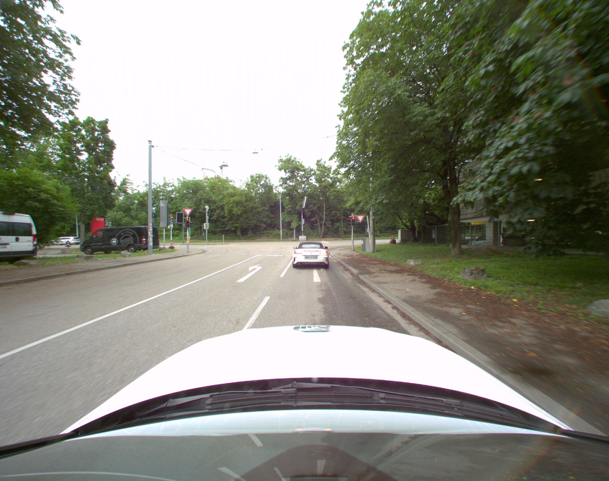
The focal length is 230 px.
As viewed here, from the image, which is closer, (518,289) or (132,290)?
(518,289)

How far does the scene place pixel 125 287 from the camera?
7.24m

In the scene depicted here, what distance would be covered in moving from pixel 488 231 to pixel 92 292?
20156 millimetres

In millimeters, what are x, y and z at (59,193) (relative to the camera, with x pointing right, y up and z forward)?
(-16423, 2949, 15018)

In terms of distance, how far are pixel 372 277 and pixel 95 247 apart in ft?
75.7

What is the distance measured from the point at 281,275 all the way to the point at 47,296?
669 centimetres

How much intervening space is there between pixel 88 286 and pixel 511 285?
482 inches

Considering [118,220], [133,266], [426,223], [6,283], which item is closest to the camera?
[6,283]

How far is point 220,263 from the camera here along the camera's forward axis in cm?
1317

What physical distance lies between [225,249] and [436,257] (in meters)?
20.7

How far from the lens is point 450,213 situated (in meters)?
11.4

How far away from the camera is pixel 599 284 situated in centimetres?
485

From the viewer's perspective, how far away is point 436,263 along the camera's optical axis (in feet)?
32.2

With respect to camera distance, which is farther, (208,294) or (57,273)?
(57,273)

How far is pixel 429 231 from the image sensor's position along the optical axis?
83.5ft

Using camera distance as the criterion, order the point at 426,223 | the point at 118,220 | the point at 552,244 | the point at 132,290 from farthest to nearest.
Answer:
the point at 118,220
the point at 426,223
the point at 132,290
the point at 552,244

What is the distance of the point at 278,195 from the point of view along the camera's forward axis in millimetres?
54505

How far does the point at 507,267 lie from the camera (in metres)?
7.18

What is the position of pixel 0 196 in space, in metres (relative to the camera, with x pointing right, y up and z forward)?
(-17.01, 2.31, 12.58)

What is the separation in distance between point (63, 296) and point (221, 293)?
169 inches

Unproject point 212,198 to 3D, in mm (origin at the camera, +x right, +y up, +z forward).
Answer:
(-19370, 8118, 45674)

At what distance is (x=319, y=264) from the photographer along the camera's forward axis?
11441 mm

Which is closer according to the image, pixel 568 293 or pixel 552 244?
pixel 568 293
